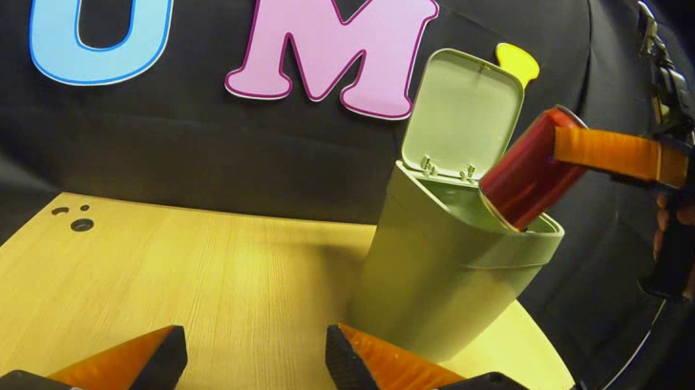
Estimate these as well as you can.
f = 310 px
The pale green garbage bin seen at <439, 274> or the wooden desktop seen at <217, 293>, which one's closer? Answer: pale green garbage bin
How far is the surface at <293, 371> from where the picture was taken, in inches? Leave out the unit. Answer: 13.8
Estimate depth: the surface at <282, 77>. Use inches. Leave out the unit. Answer: 19.4
How far is the surface at <39, 263> from where the picture was taken, in inches? Leave out the unit. Answer: 12.6
Range to the surface at <305, 373>, in inches? Leave out the unit. Answer: 14.0
